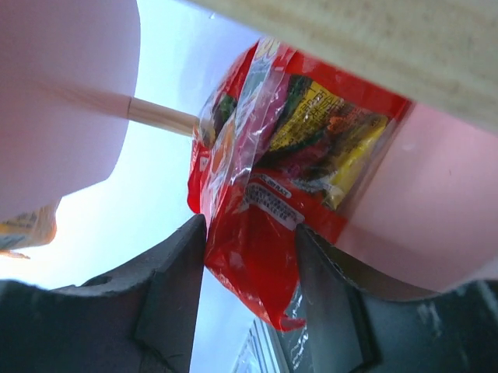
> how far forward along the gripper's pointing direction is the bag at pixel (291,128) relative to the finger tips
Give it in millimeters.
approx. 33 mm
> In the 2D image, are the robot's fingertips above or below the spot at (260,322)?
above
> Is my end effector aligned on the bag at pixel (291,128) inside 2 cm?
no
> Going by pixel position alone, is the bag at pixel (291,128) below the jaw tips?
no
